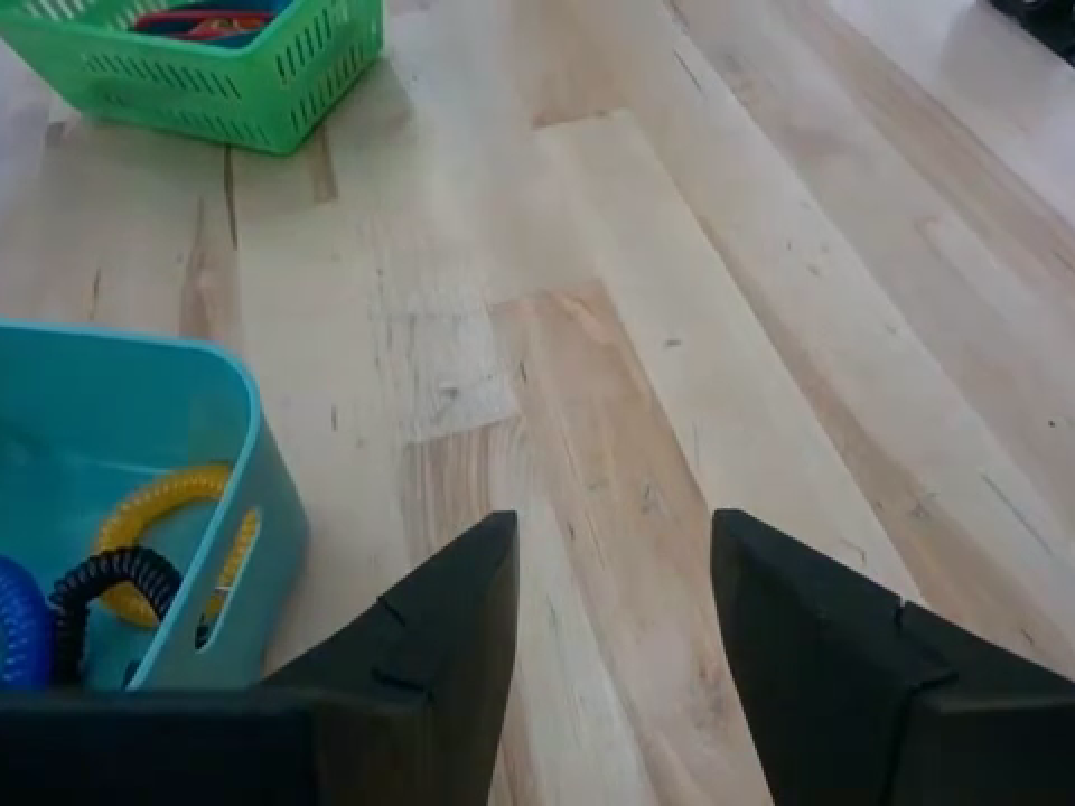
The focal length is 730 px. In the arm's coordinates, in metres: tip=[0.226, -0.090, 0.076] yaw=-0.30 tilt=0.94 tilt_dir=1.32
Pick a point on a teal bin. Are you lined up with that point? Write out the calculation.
Teal bin: pixel (32, 516)
Going straight down, the gripper lands at: (618, 682)
Gap right in the picture ~ -0.179 m
Gap up in the picture ~ 0.051 m
Picture right, in the arm's axes = (cos(yaw), sin(yaw)) = (cos(-0.30), sin(-0.30)) = (0.955, -0.296)
Picture up, in the arm's axes = (-sin(yaw), cos(yaw)) = (0.296, 0.955)
Move = gap right * picture right + gap up * picture up = -0.179 * (0.955, -0.296) + 0.051 * (0.296, 0.955) = (-0.156, 0.102) m
New position = tip + move = (0.226, -0.090) + (-0.156, 0.102) = (0.070, 0.012) m
Length of the move = sqrt((-0.156)**2 + 0.102**2) = 0.186 m
Lined up (within 0.02 m)? 0.186 >= 0.02, so no
